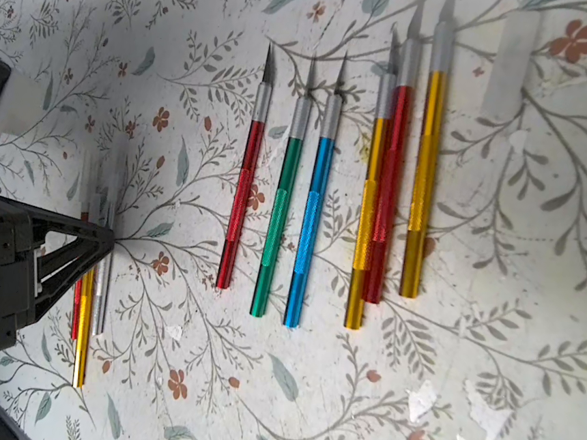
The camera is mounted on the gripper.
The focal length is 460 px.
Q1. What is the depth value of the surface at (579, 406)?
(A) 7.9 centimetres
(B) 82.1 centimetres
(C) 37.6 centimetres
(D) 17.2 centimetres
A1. D

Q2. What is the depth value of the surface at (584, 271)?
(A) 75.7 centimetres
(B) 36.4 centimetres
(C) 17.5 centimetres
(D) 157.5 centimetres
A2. C

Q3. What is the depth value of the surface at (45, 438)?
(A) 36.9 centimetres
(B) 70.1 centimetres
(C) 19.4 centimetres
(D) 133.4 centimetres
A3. A

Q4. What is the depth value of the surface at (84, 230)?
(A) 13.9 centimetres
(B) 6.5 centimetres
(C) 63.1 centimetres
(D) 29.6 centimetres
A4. D

